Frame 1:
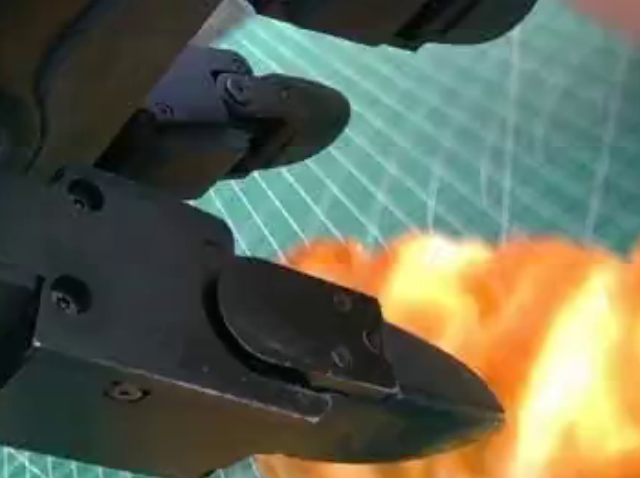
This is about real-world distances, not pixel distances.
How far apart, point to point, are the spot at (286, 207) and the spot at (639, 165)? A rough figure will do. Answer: roughly 117 mm
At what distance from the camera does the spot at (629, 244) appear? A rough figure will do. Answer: Roughly 183 mm.
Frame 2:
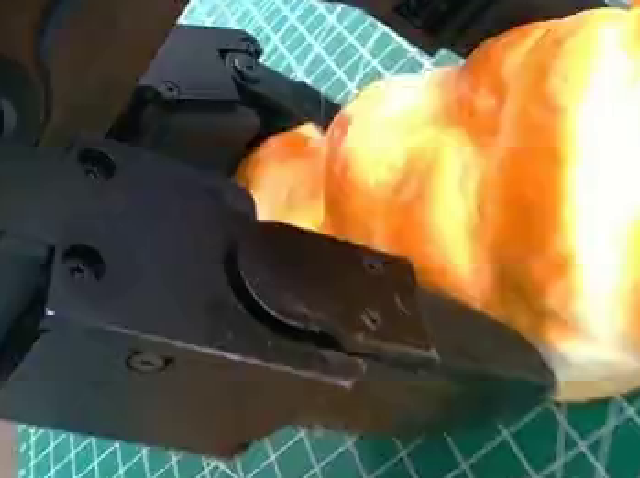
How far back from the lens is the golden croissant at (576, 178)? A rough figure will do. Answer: About 93 mm from the camera.
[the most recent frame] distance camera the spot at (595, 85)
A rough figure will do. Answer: The camera is 94 mm from the spot at (595, 85).
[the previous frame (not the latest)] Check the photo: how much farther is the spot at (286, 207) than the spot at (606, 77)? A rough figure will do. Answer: By about 39 mm.
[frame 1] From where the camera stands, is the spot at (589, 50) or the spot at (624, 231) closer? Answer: The spot at (624, 231) is closer to the camera.
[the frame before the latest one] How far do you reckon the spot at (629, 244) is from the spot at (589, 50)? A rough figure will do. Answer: Around 83 mm.
